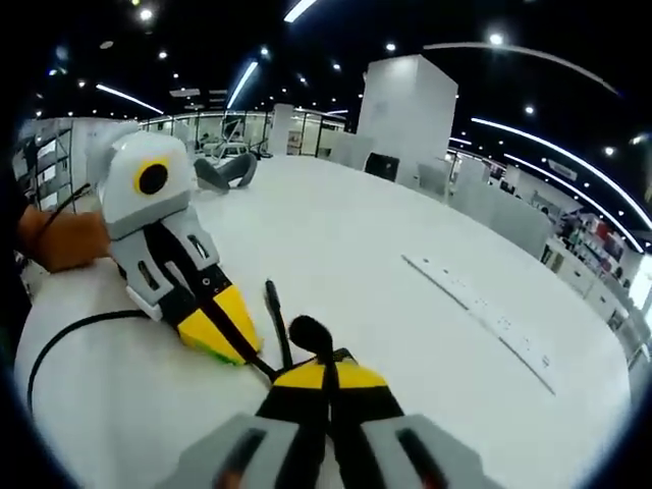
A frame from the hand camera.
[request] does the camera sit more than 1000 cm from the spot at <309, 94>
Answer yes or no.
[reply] No
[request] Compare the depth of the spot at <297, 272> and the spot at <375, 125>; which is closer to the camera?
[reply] spot at <297, 272>
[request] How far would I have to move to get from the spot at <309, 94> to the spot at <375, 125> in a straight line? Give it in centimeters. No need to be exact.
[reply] 335
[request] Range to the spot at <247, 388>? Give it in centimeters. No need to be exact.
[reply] 11
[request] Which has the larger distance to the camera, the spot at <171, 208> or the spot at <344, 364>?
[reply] spot at <171, 208>
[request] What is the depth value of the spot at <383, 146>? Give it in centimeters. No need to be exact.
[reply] 251
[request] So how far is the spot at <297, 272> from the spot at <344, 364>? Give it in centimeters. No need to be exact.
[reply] 13
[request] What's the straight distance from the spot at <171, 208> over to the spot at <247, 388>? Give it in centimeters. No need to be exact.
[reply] 14
